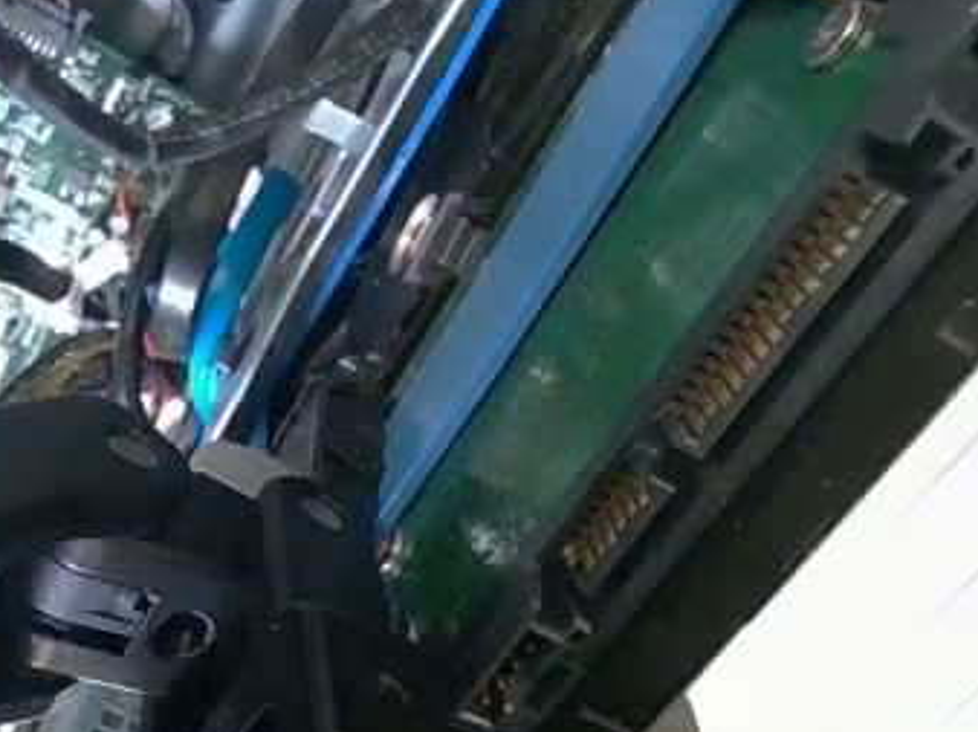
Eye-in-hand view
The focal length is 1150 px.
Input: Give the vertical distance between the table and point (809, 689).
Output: approx. 0.0 cm
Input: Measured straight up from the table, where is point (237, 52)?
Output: approx. 0.0 cm
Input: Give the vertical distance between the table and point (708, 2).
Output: approx. 19.5 cm
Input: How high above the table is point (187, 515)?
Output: approx. 22.0 cm
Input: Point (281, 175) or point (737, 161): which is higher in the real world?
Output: point (737, 161)
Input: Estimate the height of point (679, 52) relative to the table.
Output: approx. 19.7 cm
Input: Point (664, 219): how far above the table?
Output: approx. 20.8 cm
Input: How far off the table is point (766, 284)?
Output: approx. 22.7 cm
